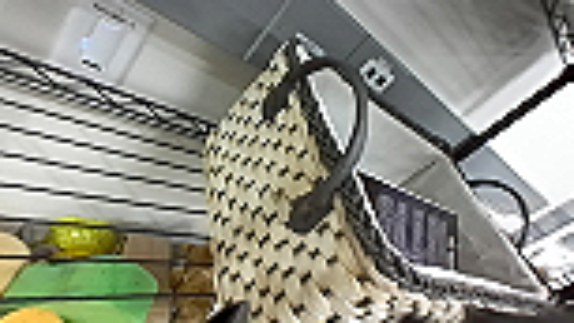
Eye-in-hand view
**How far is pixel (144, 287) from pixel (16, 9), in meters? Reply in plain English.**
The estimated distance from pixel (16, 9) to pixel (144, 287) is 0.369 meters.

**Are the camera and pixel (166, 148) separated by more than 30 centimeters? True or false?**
true

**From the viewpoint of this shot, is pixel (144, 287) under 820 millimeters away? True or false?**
true

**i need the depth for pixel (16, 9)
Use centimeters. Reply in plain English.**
Pixel (16, 9) sits 36.8 centimeters from the camera.

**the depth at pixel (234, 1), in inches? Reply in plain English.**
Looking through the camera, pixel (234, 1) is about 15.3 inches away.

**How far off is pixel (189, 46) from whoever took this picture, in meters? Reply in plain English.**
Measured from the camera, pixel (189, 46) is 0.449 meters away.

